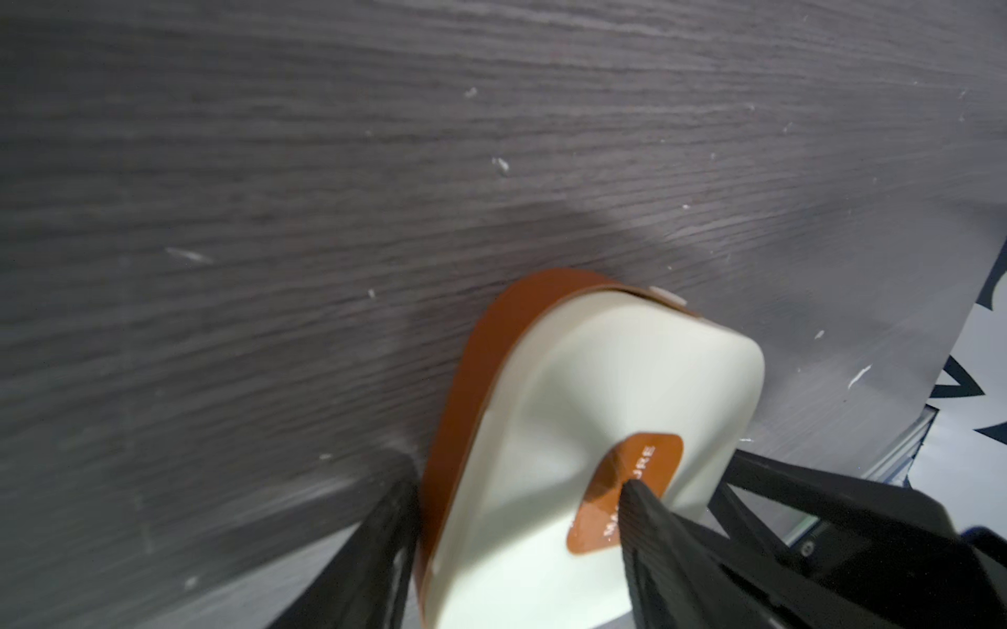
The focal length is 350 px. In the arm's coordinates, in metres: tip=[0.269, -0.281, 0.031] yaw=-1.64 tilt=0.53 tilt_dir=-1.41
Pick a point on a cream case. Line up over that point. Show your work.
Cream case: at (600, 391)
Spot straight below the gripper: (512, 502)
Gap right in the image ~ 0.016 m
Gap up in the image ~ 0.035 m
Image right, in the arm's axes = (cos(yaw), sin(yaw)) = (cos(-1.64), sin(-1.64)) = (-0.069, -0.998)
Image up, in the arm's axes = (-sin(yaw), cos(yaw)) = (0.998, -0.069)
Move = gap right * image right + gap up * image up = 0.016 * (-0.069, -0.998) + 0.035 * (0.998, -0.069) = (0.034, -0.018) m
Goal = tip + move = (0.269, -0.281) + (0.034, -0.018) = (0.303, -0.299) m
Length of the move = sqrt(0.034**2 + (-0.018)**2) = 0.038 m
Lined up already (within 0.02 m)? 0.038 >= 0.02, so no
